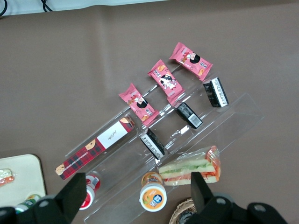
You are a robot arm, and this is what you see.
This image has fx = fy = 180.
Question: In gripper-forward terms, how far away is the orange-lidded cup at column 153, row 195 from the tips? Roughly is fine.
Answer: ~0.19 metres

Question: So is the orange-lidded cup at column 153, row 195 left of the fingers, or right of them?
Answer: Right

